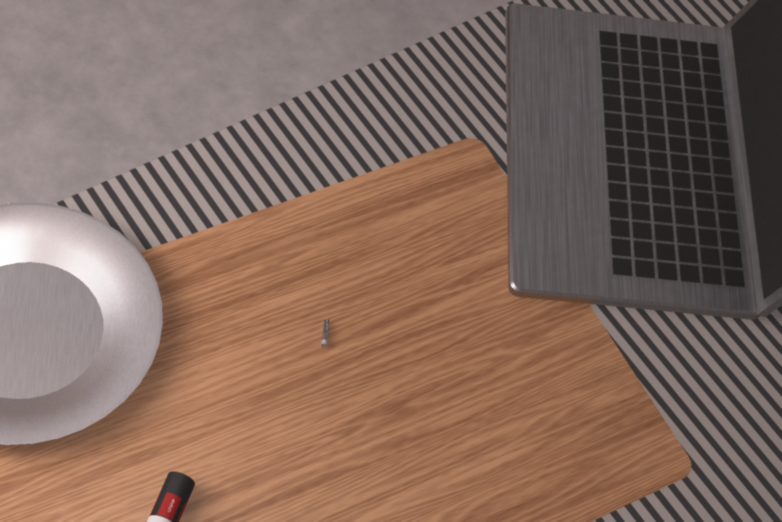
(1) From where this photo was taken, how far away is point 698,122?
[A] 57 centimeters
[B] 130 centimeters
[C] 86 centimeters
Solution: [B] 130 centimeters
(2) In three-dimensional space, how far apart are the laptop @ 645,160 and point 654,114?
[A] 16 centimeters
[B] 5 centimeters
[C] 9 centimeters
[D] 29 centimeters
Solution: [B] 5 centimeters
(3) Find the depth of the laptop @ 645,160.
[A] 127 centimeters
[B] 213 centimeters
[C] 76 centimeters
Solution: [A] 127 centimeters
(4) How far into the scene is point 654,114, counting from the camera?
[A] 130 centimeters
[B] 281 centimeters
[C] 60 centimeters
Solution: [A] 130 centimeters
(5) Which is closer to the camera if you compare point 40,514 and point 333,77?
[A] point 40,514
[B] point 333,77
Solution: [A] point 40,514
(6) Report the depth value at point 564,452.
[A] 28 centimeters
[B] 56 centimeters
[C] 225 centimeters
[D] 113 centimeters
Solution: [D] 113 centimeters
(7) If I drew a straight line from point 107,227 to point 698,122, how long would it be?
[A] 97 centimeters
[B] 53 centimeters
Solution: [B] 53 centimeters
